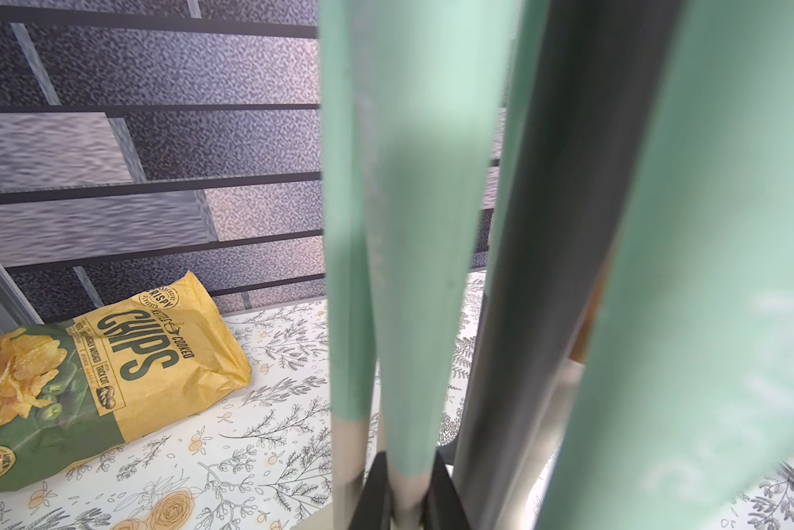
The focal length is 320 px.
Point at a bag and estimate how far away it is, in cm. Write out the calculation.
Pixel: (65, 389)
Edge pixels: (51, 323), (108, 448)
Apparent size = √((108 - 51)² + (448 - 323)²) = 137 px
Physical size ≈ 15.1 cm
Distance from the camera = focal length × physical size / apparent size = 320 × 15.1 / 137 = 35.3 cm
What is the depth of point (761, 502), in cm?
34.2
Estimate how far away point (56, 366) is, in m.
0.329
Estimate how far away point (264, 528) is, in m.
0.306
